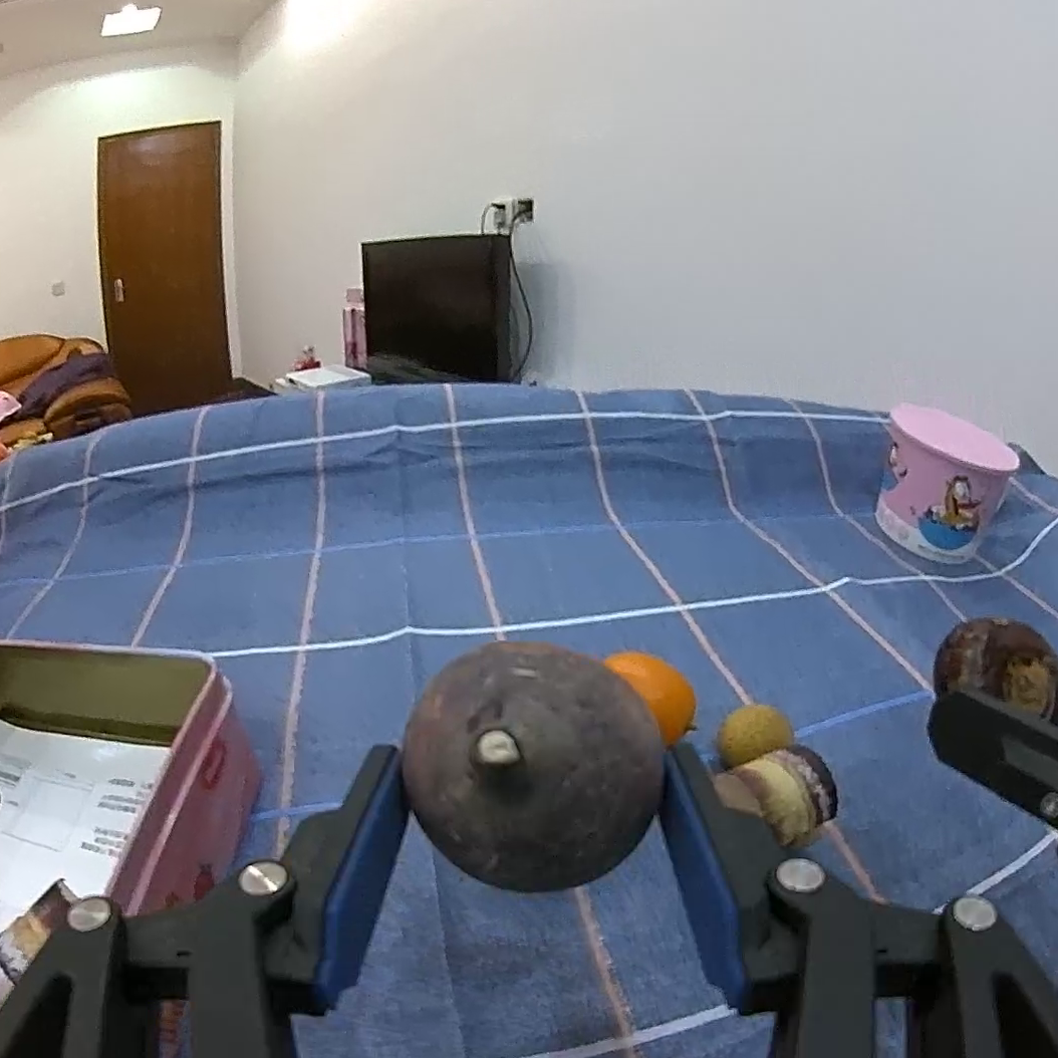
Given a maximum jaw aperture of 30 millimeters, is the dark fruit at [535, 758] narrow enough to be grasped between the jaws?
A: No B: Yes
A
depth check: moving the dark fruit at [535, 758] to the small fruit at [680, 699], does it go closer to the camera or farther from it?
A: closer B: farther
B
